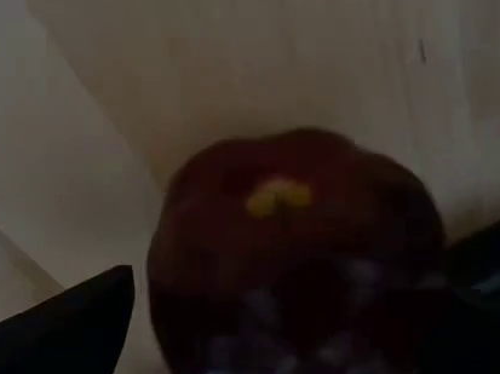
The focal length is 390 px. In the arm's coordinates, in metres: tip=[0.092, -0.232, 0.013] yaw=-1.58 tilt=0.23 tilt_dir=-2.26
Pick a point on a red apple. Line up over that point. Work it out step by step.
Red apple: pixel (293, 260)
Where the gripper would land: (277, 288)
Error right in the picture ≈ -0.004 m
Error up in the picture ≈ 0.026 m
Picture right, in the arm's axes = (cos(yaw), sin(yaw)) = (cos(-1.58), sin(-1.58)) = (-0.009, -1.000)
Picture up, in the arm's axes = (-sin(yaw), cos(yaw)) = (1.000, -0.009)
Move = error right · picture right + error up · picture up = -0.004 · (-0.009, -1.000) + 0.026 · (1.000, -0.009) = (0.026, 0.004) m
Target = tip + move = (0.092, -0.232) + (0.026, 0.004) = (0.118, -0.228) m
Distance to move = √(0.026² + 0.004²) = 0.026 m
Lined up before the move (within 0.02 m)? 0.026 ≥ 0.02, so no
